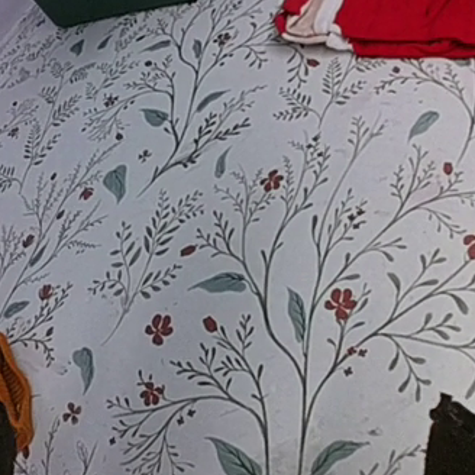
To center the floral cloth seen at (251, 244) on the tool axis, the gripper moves 0.7 inches to the right and 2.1 inches down.
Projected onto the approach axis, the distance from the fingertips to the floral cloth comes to 6.3 inches.
